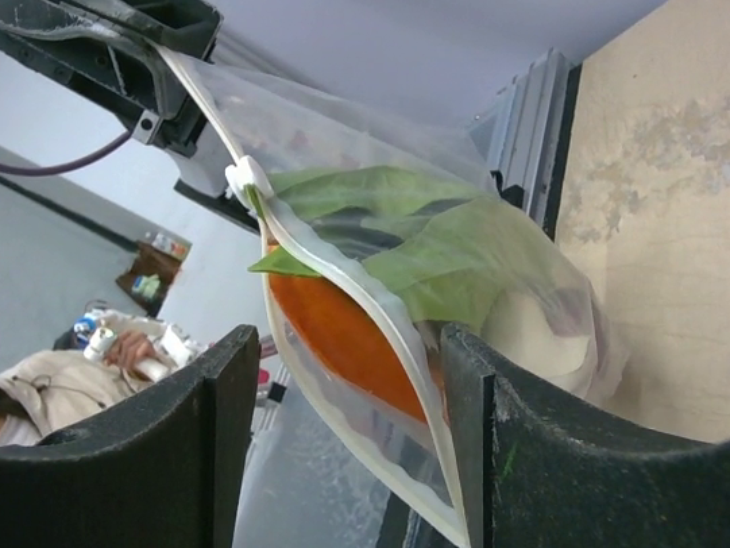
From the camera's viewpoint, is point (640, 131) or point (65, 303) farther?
point (65, 303)

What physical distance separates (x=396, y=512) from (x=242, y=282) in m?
2.542

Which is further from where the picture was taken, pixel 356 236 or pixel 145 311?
pixel 145 311

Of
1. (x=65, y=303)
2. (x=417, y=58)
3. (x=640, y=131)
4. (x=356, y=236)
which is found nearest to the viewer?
(x=356, y=236)

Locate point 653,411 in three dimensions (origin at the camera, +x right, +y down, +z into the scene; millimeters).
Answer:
(173, 82, 318)

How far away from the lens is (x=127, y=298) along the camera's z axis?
2.697 m

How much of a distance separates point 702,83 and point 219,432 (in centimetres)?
45.3

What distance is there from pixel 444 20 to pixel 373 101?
0.602 ft

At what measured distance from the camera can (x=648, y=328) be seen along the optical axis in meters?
0.349

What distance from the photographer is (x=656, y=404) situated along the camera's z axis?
31.8cm

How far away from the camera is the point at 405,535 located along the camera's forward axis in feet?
1.463

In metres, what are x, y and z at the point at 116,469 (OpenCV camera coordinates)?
(-0.029, 0.023, 0.060)

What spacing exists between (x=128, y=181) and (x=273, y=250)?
2.919 meters

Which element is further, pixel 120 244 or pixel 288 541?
pixel 120 244

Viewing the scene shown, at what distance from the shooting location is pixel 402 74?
0.720 meters

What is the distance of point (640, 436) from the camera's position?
2.74 inches

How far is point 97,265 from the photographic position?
2.683m

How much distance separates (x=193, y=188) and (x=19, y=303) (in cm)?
231.9

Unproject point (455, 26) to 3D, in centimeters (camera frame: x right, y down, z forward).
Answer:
(10.7, -29.4, 62.9)

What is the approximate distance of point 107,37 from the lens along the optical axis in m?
0.201

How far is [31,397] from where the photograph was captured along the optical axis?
968 mm

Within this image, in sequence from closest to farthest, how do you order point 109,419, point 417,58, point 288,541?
point 109,419 → point 288,541 → point 417,58

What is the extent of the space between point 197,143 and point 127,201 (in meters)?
2.566
